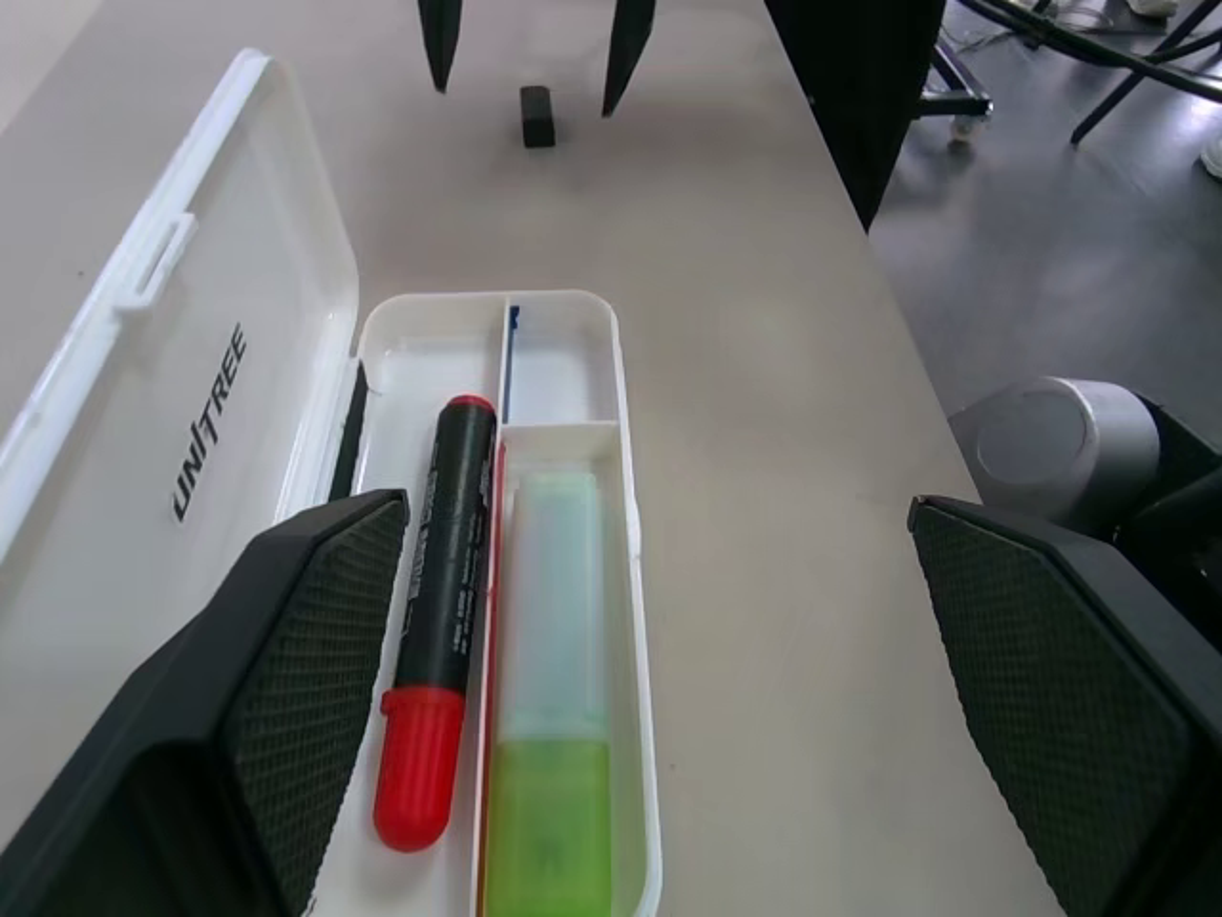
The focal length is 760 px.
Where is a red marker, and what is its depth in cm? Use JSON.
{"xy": [434, 629], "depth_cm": 18.0}
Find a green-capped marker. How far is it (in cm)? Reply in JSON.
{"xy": [552, 755], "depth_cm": 16.6}
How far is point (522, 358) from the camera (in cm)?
25.6
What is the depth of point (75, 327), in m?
0.117
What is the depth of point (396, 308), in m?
0.252
